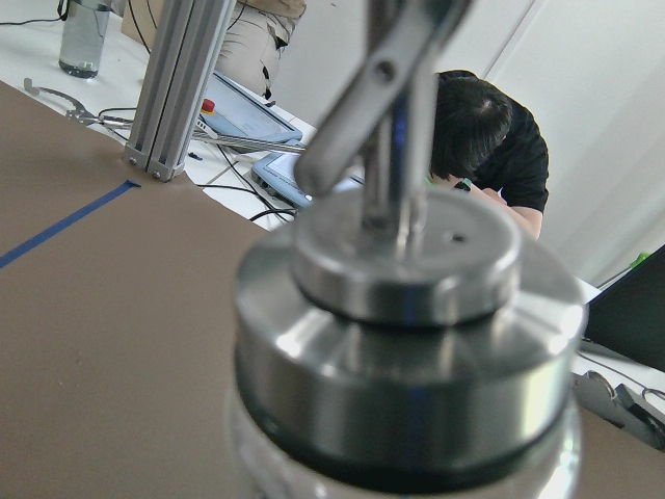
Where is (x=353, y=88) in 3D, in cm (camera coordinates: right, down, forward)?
(0.5, -4.0, 12.2)

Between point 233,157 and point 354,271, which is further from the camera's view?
point 233,157

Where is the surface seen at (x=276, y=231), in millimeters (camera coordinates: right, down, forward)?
(-20, -6, 165)

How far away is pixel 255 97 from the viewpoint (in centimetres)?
121.9

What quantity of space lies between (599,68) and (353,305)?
94.69 inches

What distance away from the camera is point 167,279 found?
0.48 meters

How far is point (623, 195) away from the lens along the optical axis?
2262mm

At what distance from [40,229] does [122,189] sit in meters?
0.11

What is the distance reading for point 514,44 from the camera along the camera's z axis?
2122 millimetres

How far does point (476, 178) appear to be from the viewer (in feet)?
4.27

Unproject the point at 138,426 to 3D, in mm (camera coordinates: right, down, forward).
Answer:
(-145, 133, 357)

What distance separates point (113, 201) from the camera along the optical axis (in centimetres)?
53.4

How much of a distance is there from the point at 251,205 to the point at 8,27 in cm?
62.2

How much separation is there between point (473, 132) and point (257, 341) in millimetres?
1081

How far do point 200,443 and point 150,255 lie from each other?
0.688 feet

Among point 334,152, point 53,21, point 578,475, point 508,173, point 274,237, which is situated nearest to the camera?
point 334,152

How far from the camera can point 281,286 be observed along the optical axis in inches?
5.64

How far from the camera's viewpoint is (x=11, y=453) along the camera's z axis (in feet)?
1.00

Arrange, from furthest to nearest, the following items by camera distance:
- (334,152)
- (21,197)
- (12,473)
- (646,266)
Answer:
(646,266), (21,197), (12,473), (334,152)

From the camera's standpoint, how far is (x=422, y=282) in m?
0.12

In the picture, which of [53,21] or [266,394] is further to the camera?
[53,21]

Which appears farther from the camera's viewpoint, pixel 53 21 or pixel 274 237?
pixel 53 21

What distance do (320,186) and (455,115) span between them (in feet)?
3.49
